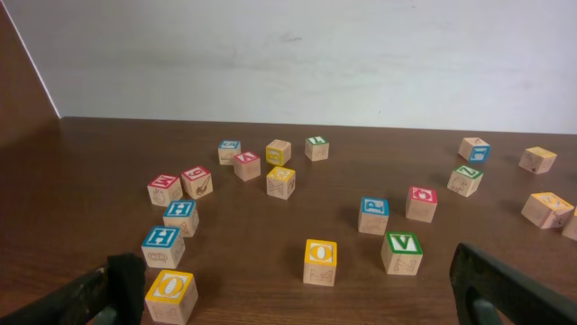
Let me know the length of the cube at column 319, row 272.
Answer:
43mm.
Depth reading at the yellow block at column 173, row 281?
Answer:
256mm.
Give your best guess for how wide the cube at column 319, row 272 is.
Answer:
29mm.
Tell me the distance from the viewpoint to the cube at column 319, row 272.
Answer:
281mm.
